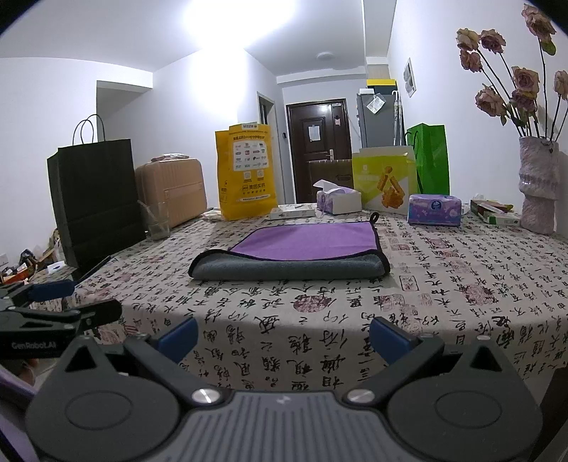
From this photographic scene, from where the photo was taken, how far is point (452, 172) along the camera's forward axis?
4.441ft

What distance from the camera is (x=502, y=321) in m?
0.20

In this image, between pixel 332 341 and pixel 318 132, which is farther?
pixel 318 132

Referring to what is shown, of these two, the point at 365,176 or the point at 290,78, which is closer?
the point at 365,176

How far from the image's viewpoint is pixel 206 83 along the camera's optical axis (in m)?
2.77

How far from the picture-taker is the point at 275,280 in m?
0.38

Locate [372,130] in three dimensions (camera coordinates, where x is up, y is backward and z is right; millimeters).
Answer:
(1585, -2947, 1106)

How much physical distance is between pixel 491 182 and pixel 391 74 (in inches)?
119.24

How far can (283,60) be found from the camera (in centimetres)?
349.3

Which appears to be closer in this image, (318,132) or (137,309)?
(137,309)

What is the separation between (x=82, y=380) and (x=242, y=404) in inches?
1.75

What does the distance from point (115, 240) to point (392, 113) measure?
3306mm

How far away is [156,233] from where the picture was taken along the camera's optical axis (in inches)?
28.34

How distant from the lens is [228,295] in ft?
1.12

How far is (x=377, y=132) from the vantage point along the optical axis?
2.94 meters

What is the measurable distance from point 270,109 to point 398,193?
4.24 metres

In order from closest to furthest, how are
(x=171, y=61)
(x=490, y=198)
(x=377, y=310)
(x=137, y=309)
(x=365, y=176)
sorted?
(x=377, y=310) → (x=137, y=309) → (x=365, y=176) → (x=490, y=198) → (x=171, y=61)

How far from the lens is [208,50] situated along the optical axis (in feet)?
8.57

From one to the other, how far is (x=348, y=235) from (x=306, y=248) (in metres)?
0.10

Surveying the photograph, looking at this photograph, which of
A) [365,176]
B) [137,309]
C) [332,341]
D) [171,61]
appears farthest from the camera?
[171,61]

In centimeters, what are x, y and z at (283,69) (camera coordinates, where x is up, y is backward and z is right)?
(334.8, -387.7, -4.4)

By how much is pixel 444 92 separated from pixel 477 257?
1.49 m

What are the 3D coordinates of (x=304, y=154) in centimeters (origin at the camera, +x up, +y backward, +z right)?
(200.9, -492.1, 37.8)
